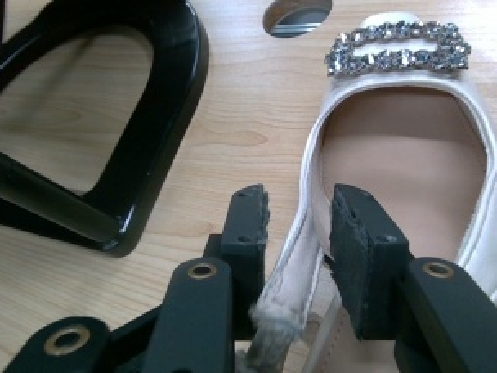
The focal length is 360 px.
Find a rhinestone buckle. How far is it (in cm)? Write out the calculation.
Pixel: (445, 59)
Edge pixels: (330, 51), (467, 44)
Size in pixels = sqrt((467 - 330)^2 + (51 - 44)^2) = 137 px
Physical size ≈ 5.3 cm
Distance = focal length * physical size / size in pixels = 360 * 5.3 / 137 = 13.9 cm
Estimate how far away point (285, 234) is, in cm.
17.4
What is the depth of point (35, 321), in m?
0.202
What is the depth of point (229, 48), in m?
0.251
